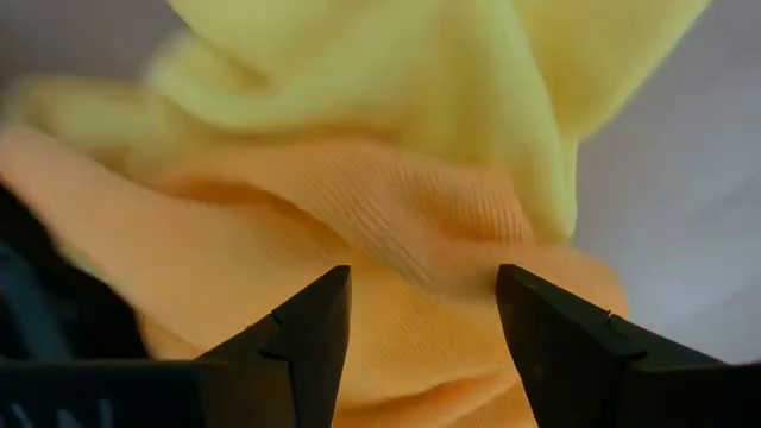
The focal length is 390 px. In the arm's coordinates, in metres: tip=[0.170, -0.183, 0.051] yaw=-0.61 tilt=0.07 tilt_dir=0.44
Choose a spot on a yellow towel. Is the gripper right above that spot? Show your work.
Yellow towel: at (341, 131)
Spot straight below the gripper: (419, 284)
Gap right in the picture ≈ -0.022 m
Gap up in the picture ≈ 0.041 m
Picture right, in the arm's axes = (cos(yaw), sin(yaw)) = (cos(-0.61), sin(-0.61)) = (0.820, -0.573)
Picture up, in the arm's axes = (-sin(yaw), cos(yaw)) = (0.573, 0.820)
Move = gap right × picture right + gap up × picture up = -0.022 × (0.820, -0.573) + 0.041 × (0.573, 0.820) = (0.005, 0.046) m
Goal = tip + move = (0.170, -0.183) + (0.005, 0.046) = (0.175, -0.137) m
Distance to move = √(0.005² + 0.046²) = 0.046 m
Lined up (within 0.02 m)? 0.046 ≥ 0.02, so no
